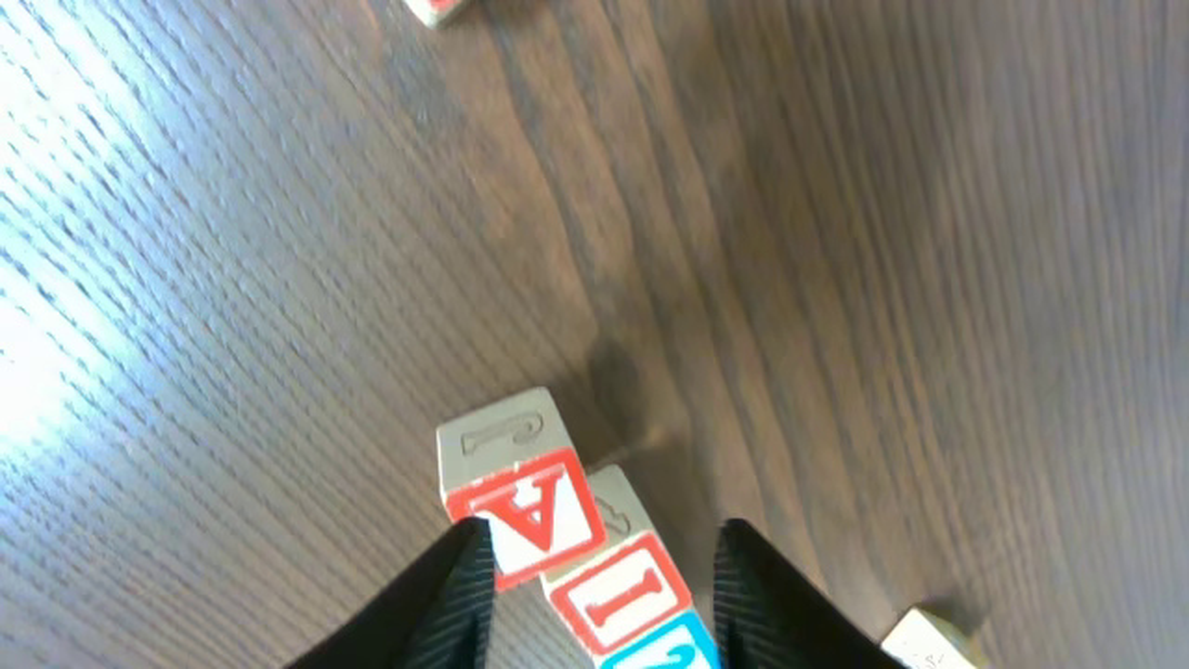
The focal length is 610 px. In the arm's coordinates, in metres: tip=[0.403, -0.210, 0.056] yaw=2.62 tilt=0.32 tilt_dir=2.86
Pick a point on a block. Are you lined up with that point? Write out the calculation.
Block: at (509, 471)
Spot straight below the gripper: (516, 377)
Error right in the picture ≈ -0.007 m
Error up in the picture ≈ -0.008 m
Picture right, in the arm's axes = (cos(yaw), sin(yaw)) = (cos(2.62), sin(2.62)) = (-0.867, 0.498)
Picture up, in the arm's axes = (-sin(yaw), cos(yaw)) = (-0.498, -0.867)
Move = error right × picture right + error up × picture up = -0.007 × (-0.867, 0.498) + (-0.008) × (-0.498, -0.867) = (0.010, 0.003) m
Target = tip + move = (0.403, -0.210) + (0.010, 0.003) = (0.413, -0.207) m
Distance to move = √(0.010² + 0.003²) = 0.010 m
Lined up (within 0.02 m)? 0.010 < 0.02, so yes
